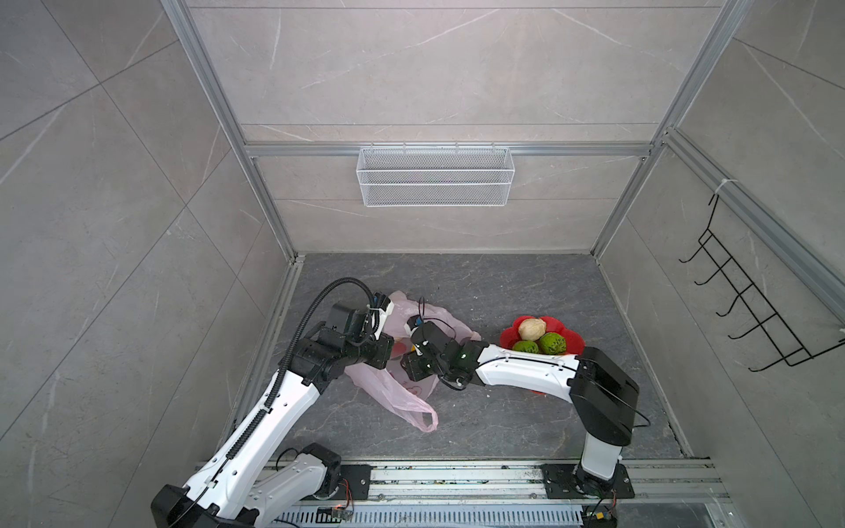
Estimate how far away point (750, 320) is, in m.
0.691
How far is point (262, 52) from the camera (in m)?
0.764
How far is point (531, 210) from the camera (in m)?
1.123
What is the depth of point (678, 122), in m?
0.870
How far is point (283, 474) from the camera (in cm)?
56.4
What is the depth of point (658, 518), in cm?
71.0
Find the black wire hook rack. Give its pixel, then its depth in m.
(794, 352), 0.594 m
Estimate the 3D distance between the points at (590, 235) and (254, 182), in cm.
117.6
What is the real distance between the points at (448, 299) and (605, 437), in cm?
66.5
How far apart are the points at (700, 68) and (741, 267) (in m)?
0.493
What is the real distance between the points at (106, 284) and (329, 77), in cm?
64.7
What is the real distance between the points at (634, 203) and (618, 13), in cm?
55.3
